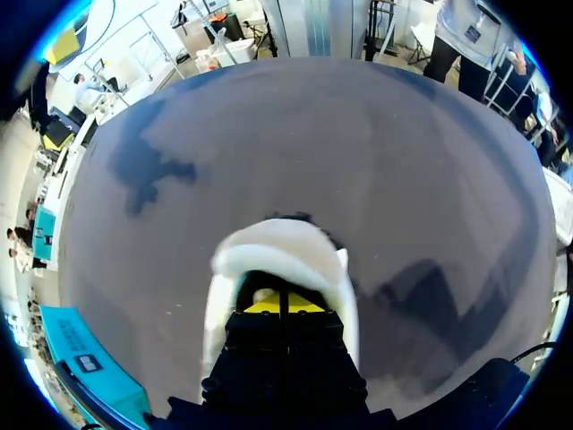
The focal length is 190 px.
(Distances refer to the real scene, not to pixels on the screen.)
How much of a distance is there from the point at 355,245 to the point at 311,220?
50mm

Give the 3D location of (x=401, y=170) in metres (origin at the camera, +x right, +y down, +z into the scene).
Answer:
(0.132, -0.056, 0.181)

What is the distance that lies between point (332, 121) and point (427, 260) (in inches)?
7.74

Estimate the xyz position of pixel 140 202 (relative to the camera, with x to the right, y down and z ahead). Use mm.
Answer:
(-227, -27, 233)

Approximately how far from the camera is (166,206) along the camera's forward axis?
219 mm

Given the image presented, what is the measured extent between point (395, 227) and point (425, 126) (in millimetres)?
168

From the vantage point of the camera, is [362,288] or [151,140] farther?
[151,140]

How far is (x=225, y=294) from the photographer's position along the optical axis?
9.8 centimetres

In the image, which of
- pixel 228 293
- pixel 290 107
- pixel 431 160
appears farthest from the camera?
pixel 290 107

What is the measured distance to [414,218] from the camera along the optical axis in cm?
16.6

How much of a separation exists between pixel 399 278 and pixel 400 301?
0.024 metres

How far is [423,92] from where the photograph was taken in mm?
207

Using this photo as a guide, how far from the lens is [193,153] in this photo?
0.234 metres

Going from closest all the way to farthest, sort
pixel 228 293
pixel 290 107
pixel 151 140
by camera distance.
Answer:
pixel 228 293, pixel 290 107, pixel 151 140

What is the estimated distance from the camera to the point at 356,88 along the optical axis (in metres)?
0.223

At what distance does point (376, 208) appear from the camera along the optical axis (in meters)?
0.176

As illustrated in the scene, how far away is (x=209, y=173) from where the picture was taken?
219mm

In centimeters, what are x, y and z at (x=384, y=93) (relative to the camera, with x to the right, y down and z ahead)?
(15.3, -19.4, 21.4)

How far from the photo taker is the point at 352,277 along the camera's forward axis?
16.3 centimetres

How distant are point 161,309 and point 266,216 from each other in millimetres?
181

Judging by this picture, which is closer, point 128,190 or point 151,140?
point 128,190

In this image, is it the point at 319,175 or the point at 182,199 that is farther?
the point at 182,199

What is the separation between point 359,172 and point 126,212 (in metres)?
0.350
